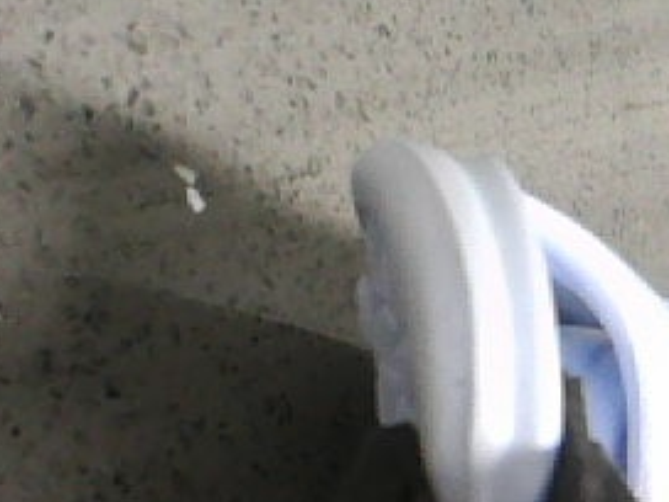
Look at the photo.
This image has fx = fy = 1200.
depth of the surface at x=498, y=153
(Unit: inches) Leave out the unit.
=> 11.1
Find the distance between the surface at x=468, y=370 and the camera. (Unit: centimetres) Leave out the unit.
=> 11.4
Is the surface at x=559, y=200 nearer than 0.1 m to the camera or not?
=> no
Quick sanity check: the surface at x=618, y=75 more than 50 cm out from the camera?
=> no
